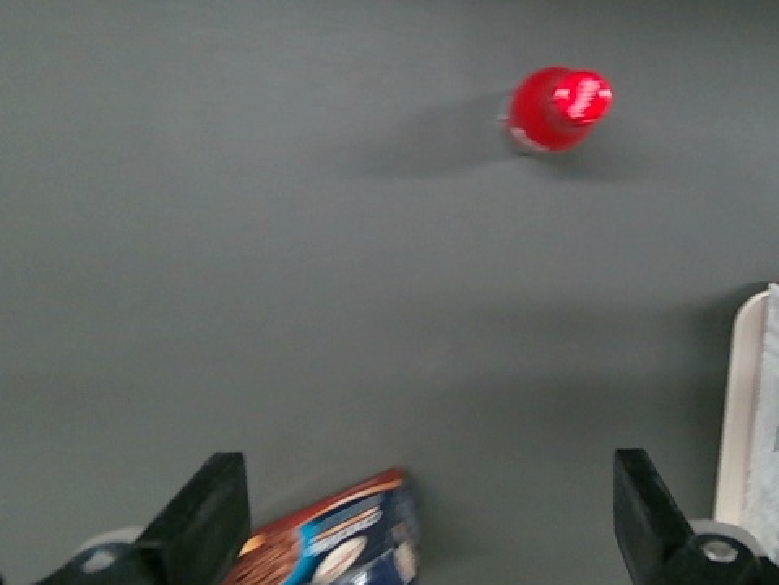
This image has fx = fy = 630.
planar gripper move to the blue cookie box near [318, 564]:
left: 94 millimetres; down: 211 millimetres
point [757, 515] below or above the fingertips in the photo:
below
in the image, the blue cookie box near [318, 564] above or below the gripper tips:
below
